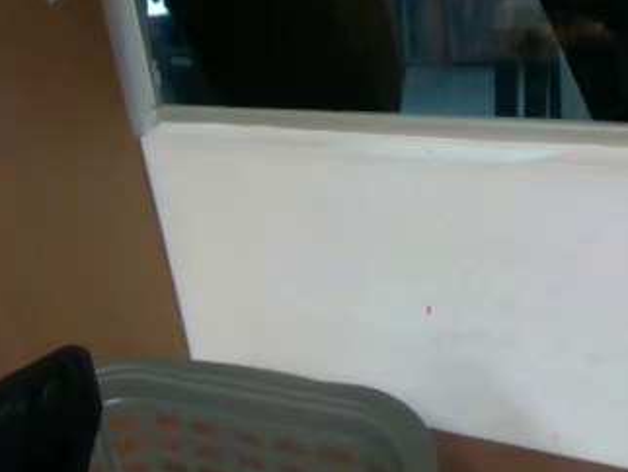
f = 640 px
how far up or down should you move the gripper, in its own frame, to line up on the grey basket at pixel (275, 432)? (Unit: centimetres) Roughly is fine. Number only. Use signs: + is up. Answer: -29
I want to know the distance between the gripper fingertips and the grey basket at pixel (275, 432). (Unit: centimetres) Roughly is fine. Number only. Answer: 39
